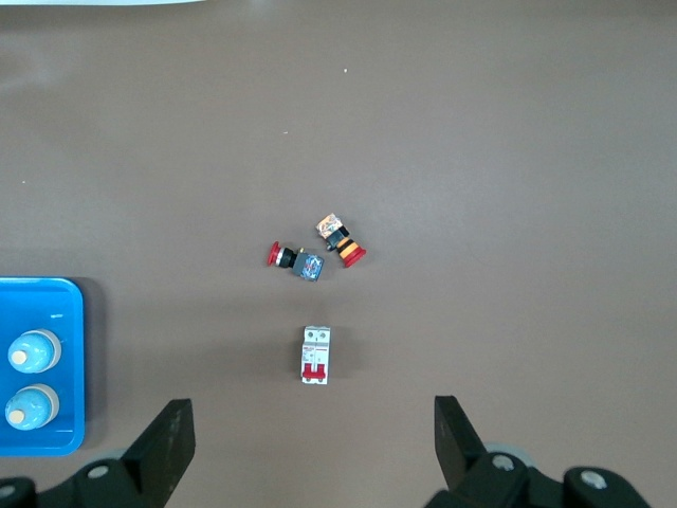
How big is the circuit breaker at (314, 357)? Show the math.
Actual span ≈ 7.7 cm
Opposite edges: (313, 383), (317, 326)
Apparent span = √((317 − 313)² + (383 − 326)²) = 57 px
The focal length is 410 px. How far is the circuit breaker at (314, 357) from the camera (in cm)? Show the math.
Distance from the camera = focal length × actual span ÷ apparent span = 410 × 7.7 ÷ 57 = 55.4 cm
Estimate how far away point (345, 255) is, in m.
0.59
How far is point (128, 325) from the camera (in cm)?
61.9
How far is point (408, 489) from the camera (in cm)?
62.5
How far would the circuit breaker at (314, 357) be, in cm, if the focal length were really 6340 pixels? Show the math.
Distance from the camera = focal length × actual span ÷ apparent span = 6340 × 7.7 ÷ 57 = 856.5 cm
